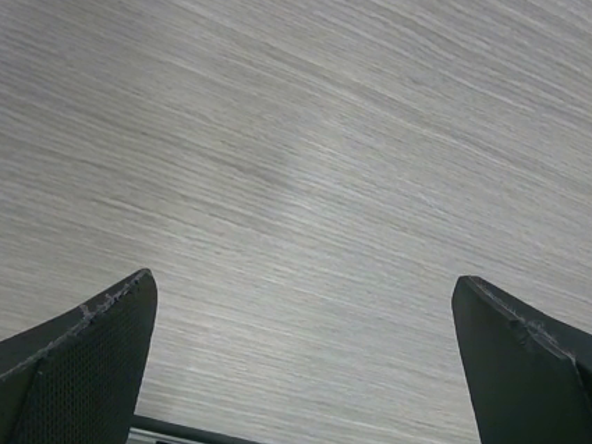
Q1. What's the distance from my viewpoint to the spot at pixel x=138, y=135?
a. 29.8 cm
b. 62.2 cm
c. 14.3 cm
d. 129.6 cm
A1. a

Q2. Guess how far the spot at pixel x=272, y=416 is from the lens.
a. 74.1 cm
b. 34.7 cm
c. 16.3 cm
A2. b

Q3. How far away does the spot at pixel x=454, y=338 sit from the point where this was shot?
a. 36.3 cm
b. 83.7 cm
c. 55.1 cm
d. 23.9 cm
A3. a

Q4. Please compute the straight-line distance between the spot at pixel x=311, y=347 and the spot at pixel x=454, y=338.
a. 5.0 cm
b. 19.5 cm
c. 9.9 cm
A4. c

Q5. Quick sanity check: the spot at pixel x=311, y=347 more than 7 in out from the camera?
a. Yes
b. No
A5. a

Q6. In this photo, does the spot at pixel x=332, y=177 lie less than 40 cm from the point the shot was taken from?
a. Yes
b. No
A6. a

